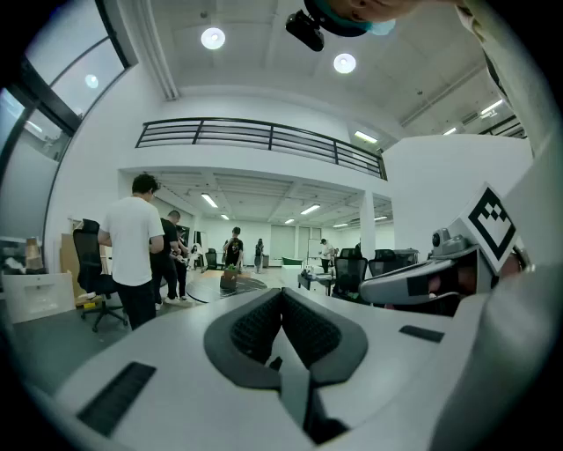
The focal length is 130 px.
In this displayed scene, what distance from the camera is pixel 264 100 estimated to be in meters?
2.842

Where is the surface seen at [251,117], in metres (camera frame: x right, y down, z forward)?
(-0.743, -2.623, 2.714)

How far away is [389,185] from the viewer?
3.074 metres

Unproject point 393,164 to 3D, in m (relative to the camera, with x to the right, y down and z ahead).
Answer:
(3.134, -1.675, 2.874)

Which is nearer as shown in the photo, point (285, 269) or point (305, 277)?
point (305, 277)

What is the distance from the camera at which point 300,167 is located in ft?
8.108

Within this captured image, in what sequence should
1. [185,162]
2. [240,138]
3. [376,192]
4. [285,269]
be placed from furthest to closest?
1. [285,269]
2. [376,192]
3. [240,138]
4. [185,162]

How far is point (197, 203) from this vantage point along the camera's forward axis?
5.237 meters

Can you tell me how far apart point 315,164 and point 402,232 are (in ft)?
9.074

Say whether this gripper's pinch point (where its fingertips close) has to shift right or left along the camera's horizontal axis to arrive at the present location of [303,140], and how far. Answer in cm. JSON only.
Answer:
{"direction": "right", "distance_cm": 52.8}

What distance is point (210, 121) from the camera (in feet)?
7.787

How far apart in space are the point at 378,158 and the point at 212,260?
6.582 metres

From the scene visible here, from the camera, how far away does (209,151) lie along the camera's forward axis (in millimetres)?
2116

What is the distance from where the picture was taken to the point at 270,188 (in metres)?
3.675

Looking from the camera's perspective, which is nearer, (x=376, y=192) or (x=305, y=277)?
(x=305, y=277)

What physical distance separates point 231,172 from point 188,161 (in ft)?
2.746

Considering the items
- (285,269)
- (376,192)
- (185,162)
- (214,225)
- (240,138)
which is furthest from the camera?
(214,225)

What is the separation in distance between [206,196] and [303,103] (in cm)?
388.1

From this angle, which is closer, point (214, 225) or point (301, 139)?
point (301, 139)

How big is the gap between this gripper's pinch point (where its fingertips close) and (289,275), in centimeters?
517.9

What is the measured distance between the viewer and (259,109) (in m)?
2.788

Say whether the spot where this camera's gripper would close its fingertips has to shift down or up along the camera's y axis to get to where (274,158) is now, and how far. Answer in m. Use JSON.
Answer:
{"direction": "up", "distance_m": 1.291}

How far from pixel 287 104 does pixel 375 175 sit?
10.815ft

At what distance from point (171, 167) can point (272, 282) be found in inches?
188.13

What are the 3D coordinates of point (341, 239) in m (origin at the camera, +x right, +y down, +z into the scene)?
(3.025, 0.753, 6.301)

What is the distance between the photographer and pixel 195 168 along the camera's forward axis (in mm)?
2124

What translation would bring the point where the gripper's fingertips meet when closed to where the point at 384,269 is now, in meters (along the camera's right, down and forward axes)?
(1.688, 0.699, 1.684)
